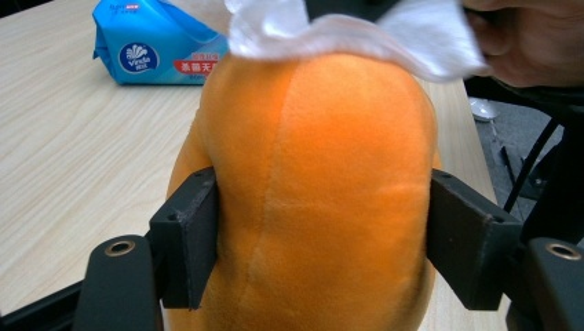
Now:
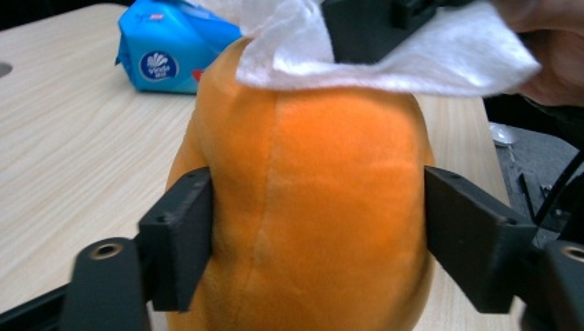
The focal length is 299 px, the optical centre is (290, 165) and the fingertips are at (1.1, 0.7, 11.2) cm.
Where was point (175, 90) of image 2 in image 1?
[157, 81]
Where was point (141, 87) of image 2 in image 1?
[122, 80]
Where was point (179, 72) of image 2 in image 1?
[160, 63]
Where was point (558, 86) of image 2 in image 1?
[527, 66]
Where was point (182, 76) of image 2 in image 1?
[163, 67]
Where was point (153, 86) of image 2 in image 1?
[134, 78]
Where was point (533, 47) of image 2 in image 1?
[502, 27]
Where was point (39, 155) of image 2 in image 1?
[24, 154]
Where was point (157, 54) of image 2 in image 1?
[136, 46]
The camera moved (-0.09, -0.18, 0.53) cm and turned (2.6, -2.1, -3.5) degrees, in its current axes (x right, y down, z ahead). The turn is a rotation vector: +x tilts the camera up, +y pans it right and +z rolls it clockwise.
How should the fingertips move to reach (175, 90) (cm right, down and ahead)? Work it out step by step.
Same point in image 1: (157, 81)
Lens distortion: small
With the camera's turn undone = (157, 81) rotated by (-2.6, 2.1, 3.5) degrees = (176, 89)
Disparity in x = 176 - 175 = 1 px, too small to triangulate
Depth: about 29.8 cm
Right of the camera = (x - centre x) * depth / focal length = (175 - 290) * 29.8 / 299 = -11.5 cm
Down from the camera = (y - centre y) * depth / focal length = (90 - 165) * 29.8 / 299 = -7.5 cm
Offset = (right, down, depth) - fingertips = (-11.5, -7.5, 29.8) - (1.1, 0.7, 11.2) = (-12.6, -8.2, 18.6) cm
If I closed now, would that point be between the fingertips? no
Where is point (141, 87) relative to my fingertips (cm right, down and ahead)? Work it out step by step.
Same point in image 1: (122, 80)
Lens distortion: small
With the camera's turn undone = (122, 80) rotated by (-2.6, 2.1, 3.5) degrees = (143, 87)
Disparity in x = 143 - 141 = 2 px, too small to triangulate
Depth: about 29.6 cm
Right of the camera: about -14.9 cm
Down from the camera: about -7.7 cm
Offset = (right, down, depth) - fingertips = (-14.9, -7.7, 29.6) - (1.1, 0.7, 11.2) = (-16.0, -8.4, 18.4) cm
If I closed now, would that point be between the fingertips? no
